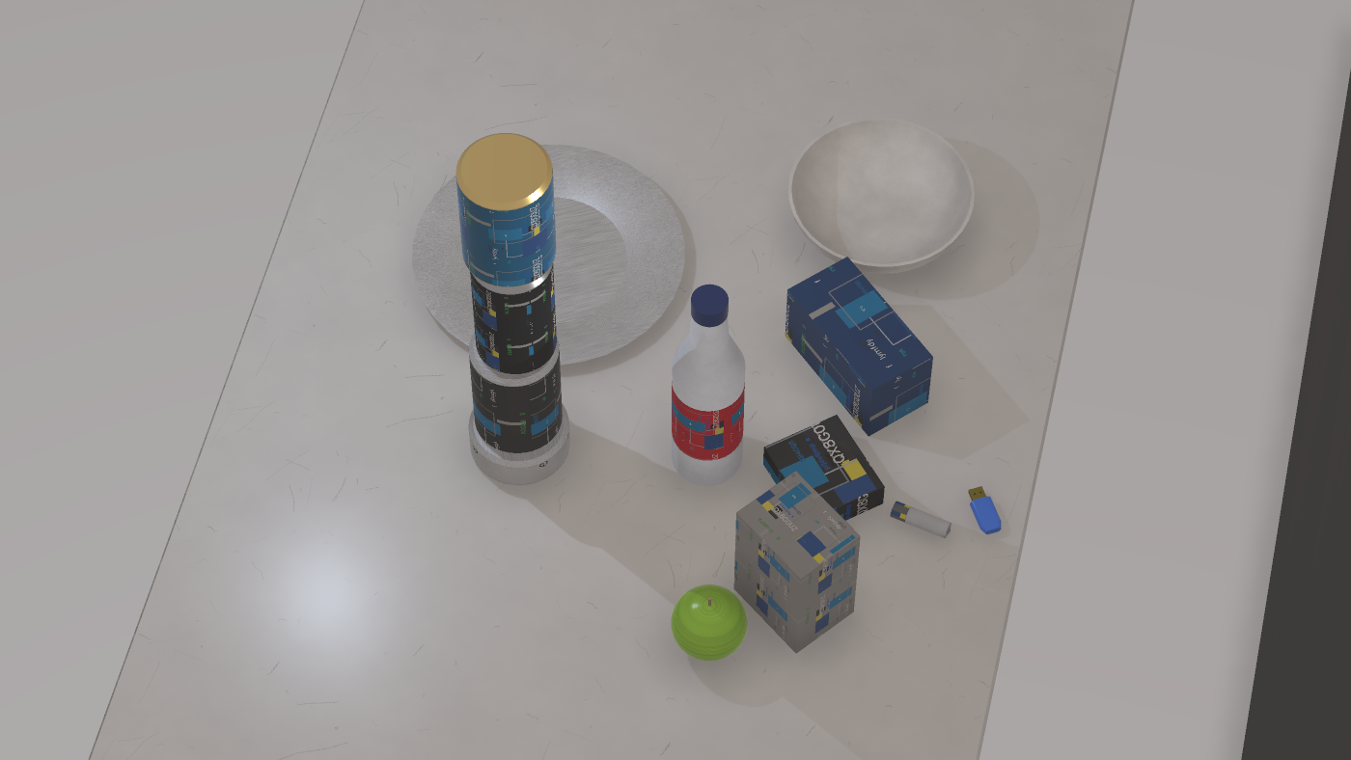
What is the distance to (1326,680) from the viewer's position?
273.7 cm

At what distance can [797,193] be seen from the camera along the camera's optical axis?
311.5 centimetres

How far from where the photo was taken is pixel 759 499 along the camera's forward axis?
9.296 ft

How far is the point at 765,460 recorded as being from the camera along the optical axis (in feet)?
9.79

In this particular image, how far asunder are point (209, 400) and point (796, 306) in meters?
1.16

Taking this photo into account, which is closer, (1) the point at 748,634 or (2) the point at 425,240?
(1) the point at 748,634

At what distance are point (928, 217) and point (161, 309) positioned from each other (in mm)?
1230

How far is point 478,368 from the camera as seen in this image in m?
2.88

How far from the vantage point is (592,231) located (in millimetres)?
3127

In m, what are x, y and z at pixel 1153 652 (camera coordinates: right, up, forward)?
(0.515, -0.293, 3.807)

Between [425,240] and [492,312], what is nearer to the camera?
[492,312]

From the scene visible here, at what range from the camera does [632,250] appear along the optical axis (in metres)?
3.11

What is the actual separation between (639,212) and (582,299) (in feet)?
0.34

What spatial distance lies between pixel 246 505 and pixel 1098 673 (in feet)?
3.85

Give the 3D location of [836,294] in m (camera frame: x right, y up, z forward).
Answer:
(0.137, 0.073, 3.007)

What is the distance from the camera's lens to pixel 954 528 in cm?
296.2
